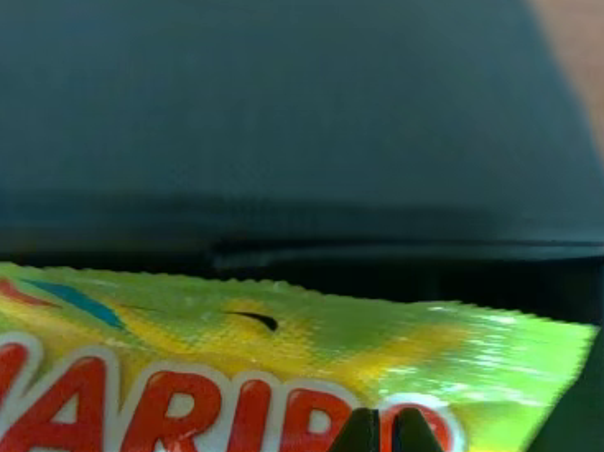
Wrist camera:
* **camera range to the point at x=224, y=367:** 0.110 metres.
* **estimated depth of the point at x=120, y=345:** 0.110 metres.
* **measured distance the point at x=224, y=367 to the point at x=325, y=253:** 0.036 metres.
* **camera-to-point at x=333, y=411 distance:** 0.108 metres.
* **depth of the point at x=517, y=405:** 0.109 metres.
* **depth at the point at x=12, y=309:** 0.112 metres.
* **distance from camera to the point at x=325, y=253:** 0.092 metres.
